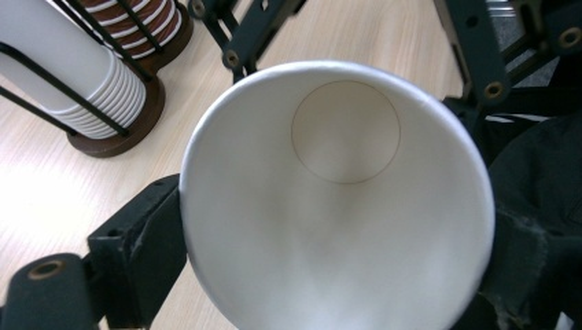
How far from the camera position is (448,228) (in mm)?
75

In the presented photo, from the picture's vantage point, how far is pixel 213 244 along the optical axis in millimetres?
87

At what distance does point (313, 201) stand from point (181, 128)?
19.7 cm

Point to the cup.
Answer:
(343,200)

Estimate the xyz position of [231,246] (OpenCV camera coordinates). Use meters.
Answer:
(-0.019, 0.025, 0.092)

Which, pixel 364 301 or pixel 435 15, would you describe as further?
pixel 435 15

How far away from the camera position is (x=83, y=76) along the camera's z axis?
0.759 ft

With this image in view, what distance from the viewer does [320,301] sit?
9.5 centimetres

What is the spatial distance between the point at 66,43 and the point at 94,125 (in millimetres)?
70

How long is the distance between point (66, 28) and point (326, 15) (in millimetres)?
221

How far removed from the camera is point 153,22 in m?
0.295

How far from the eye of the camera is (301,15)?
0.304 m

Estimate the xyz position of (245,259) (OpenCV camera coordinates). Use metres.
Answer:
(-0.015, 0.030, 0.094)

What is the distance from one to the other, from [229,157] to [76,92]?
0.214 meters

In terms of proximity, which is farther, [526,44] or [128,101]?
[128,101]

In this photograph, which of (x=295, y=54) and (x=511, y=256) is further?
(x=295, y=54)

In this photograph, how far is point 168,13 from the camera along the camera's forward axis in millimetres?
307

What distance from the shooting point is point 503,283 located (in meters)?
0.064
